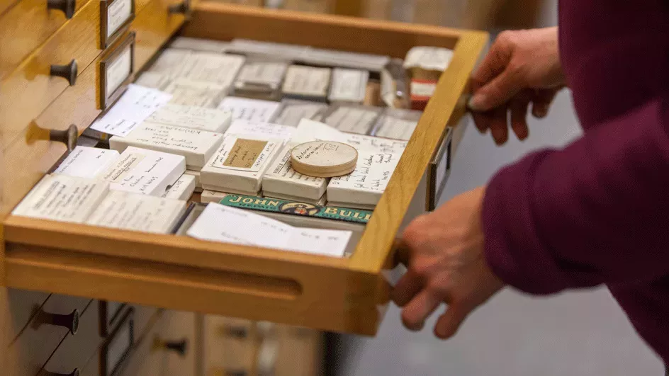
Q: depth from camera for the small white box at pixel (171, 141)
(in m)
A: roughly 1.34 m
Q: how long the small white box at pixel (171, 141) is, in m?
A: roughly 0.11 m
Q: Of the paper slip at pixel (271, 232) and the round wooden lid, name the bigger one.
A: the paper slip
Q: What distance is the paper slip at pixel (271, 232) from the camera at, in m?
A: roughly 1.18 m
Q: Along the viewing direction, how far away is the round wooden lid, in m?
A: roughly 1.30 m
